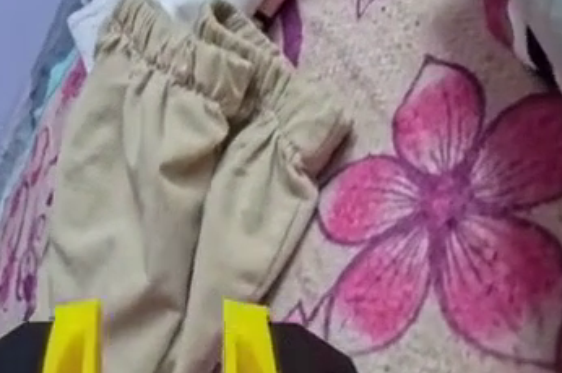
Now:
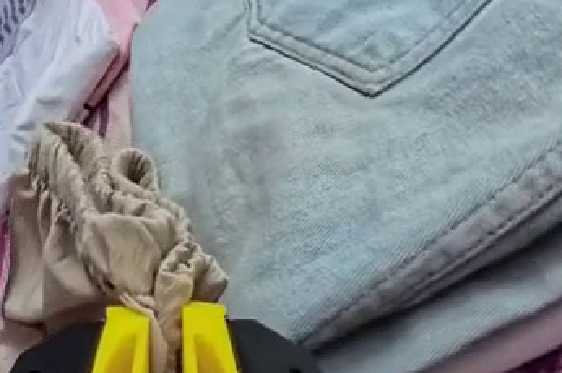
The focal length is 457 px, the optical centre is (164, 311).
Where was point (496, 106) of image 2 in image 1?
out of view
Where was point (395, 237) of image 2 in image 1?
out of view
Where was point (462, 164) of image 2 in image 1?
out of view
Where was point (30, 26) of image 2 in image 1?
out of view
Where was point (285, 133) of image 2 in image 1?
out of view
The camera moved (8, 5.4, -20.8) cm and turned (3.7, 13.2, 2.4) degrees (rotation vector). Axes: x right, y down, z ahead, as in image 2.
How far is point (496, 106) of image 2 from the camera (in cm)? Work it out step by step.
Same point in image 1: out of view, so can't triangulate
Depth by eye ≈ 12.2 cm
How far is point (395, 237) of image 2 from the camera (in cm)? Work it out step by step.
Same point in image 1: out of view, so can't triangulate
Depth by eye ≈ 13.5 cm
